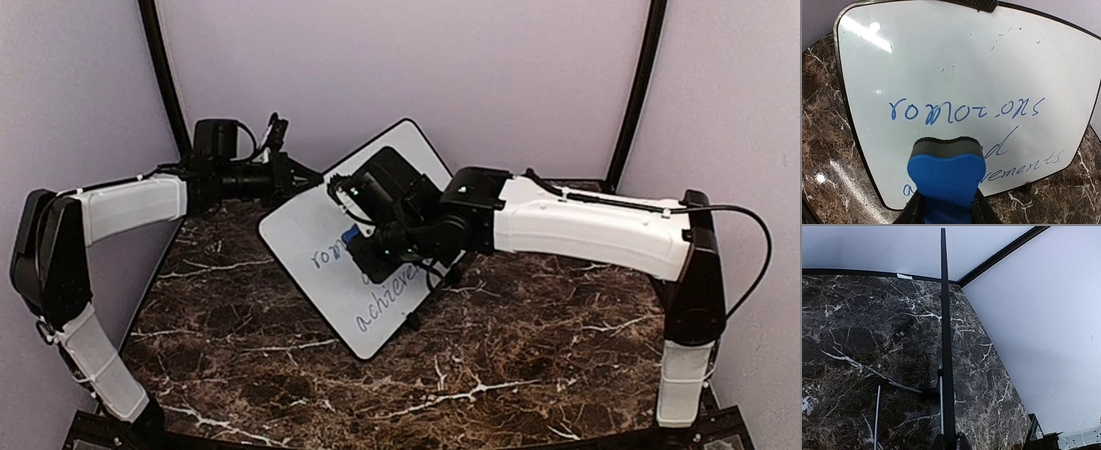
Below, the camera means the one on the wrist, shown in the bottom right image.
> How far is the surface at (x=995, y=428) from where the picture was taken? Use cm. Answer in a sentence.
I'd estimate 52.0 cm.
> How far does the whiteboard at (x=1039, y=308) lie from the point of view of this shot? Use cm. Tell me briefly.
Roughly 73.0 cm from the viewpoint.
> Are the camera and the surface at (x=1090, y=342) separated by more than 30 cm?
Yes.
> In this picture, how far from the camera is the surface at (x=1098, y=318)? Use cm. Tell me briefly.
60.1 cm, roughly.
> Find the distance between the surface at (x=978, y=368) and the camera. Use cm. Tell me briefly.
About 60.3 cm.
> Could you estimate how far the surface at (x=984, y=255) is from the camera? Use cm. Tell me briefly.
Looks like 73.8 cm.
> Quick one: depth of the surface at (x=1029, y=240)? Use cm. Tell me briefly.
About 68.9 cm.
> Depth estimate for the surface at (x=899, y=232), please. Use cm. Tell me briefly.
38.6 cm or so.
